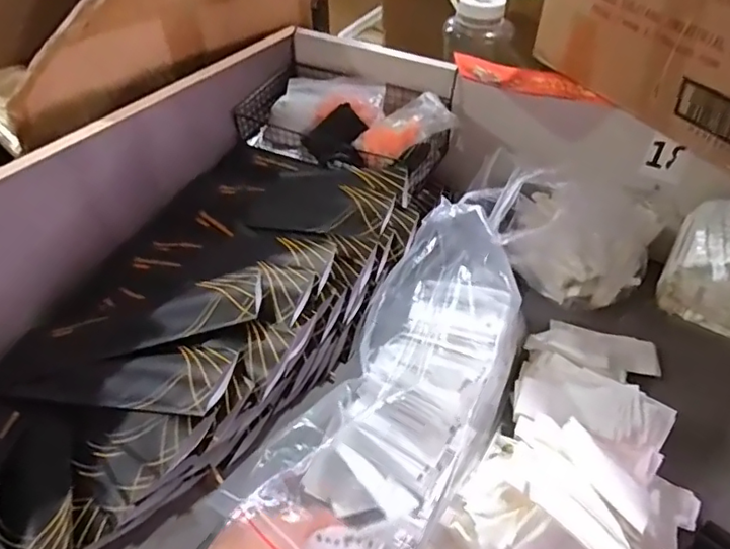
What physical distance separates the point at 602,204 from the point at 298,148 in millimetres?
410

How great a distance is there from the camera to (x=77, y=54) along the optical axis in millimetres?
697

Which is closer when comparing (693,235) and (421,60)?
(693,235)

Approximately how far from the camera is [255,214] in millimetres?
701

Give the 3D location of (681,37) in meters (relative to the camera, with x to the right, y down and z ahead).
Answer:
(0.320, -0.239, 0.584)

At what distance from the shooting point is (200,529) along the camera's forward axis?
52.1cm

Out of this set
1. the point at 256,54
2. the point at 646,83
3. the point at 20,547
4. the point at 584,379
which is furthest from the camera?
the point at 256,54

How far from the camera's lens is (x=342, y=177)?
2.404 feet

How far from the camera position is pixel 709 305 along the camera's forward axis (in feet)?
2.267

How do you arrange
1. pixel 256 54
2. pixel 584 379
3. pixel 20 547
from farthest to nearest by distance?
pixel 256 54 → pixel 584 379 → pixel 20 547

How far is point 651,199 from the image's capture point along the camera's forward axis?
2.392ft

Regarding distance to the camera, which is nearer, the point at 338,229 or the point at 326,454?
the point at 326,454

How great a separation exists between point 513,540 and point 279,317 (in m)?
0.292

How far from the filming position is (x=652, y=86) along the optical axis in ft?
2.087

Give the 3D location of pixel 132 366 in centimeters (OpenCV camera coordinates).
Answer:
(-22.9, 9.0, 57.2)

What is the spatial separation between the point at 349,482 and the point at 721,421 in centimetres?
40.0

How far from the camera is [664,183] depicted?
719mm

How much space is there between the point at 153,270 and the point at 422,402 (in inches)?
14.15

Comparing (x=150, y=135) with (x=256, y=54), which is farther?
(x=256, y=54)

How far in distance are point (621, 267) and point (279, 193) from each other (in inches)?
17.37

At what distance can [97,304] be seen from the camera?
0.680m

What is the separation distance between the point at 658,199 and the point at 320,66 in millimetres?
521

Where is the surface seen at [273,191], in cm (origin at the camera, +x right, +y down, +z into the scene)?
(-11.6, -10.5, 73.8)
